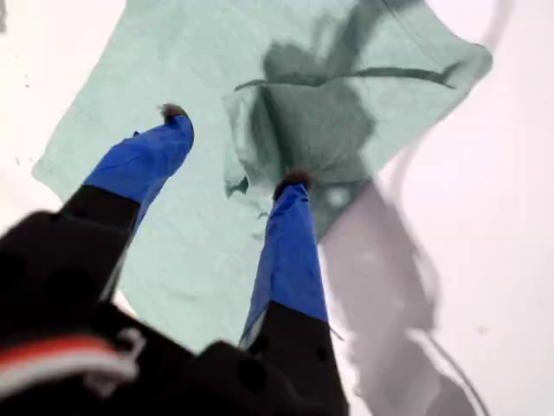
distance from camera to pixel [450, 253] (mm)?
254 mm
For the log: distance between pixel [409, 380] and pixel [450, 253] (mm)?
101 mm
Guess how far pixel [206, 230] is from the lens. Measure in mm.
323 mm
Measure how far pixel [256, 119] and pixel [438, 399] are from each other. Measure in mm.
223 mm
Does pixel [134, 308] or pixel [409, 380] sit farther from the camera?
pixel [134, 308]
